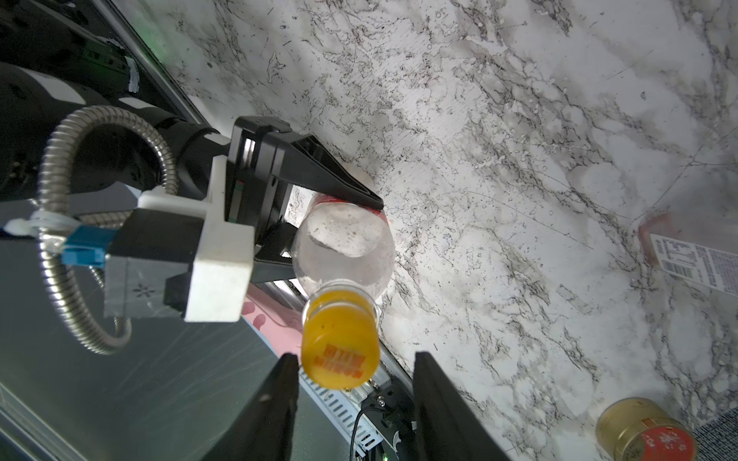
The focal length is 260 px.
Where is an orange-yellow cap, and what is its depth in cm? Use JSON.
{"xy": [339, 330], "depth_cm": 8.6}
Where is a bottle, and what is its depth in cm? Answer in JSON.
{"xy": [342, 359], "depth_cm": 8.7}
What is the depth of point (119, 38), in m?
0.29
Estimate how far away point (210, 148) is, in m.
0.17
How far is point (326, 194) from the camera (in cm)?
16.6
